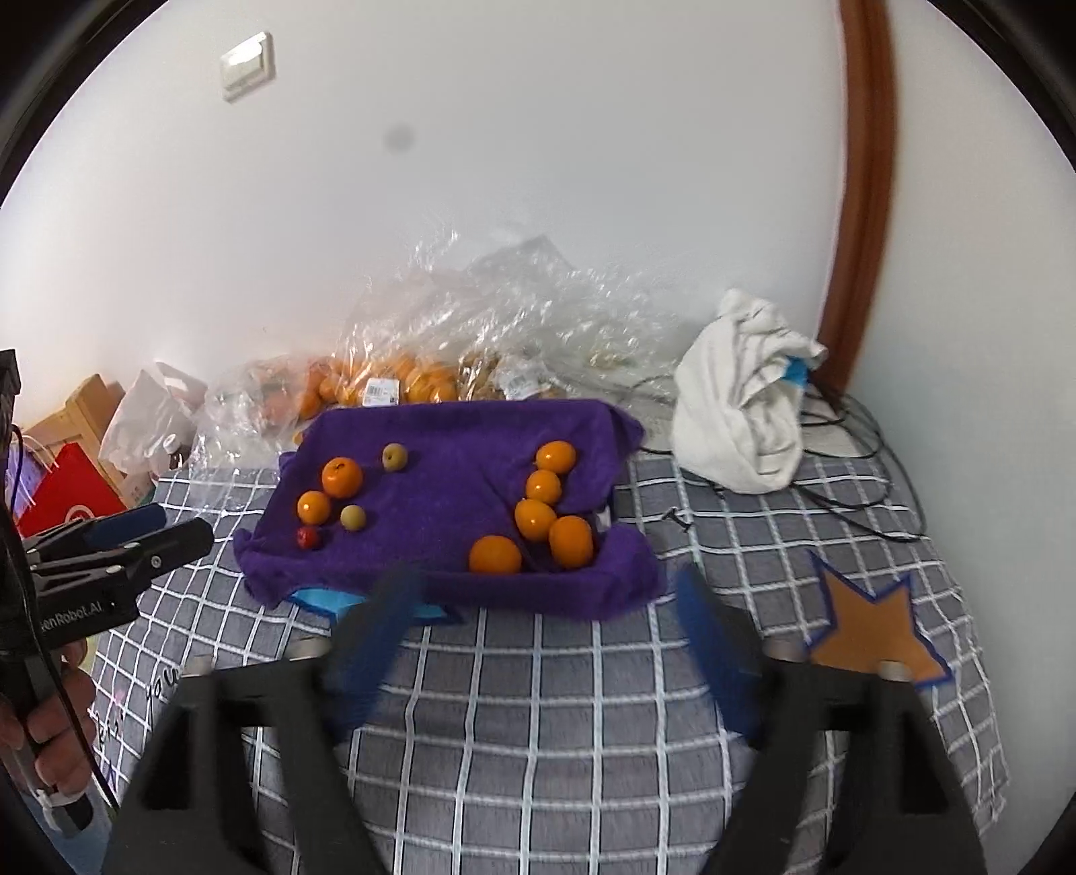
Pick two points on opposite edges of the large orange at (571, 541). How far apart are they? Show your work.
True span ≈ 3.2 cm
Endpoints: (550, 547), (592, 537)
Span in pixels = √((592 - 550)² + (547 - 537)²) = 43 px
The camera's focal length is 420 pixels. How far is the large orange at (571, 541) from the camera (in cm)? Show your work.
Distance from the camera = focal length · true span / span in pixels = 420 · 3.2 / 43 = 31.3 cm
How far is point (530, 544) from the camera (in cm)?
33.4
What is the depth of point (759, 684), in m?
0.07
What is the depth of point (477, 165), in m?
0.40
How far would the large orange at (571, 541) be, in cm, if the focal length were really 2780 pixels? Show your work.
Distance from the camera = focal length · true span / span in pixels = 2780 · 3.2 / 43 = 206.9 cm
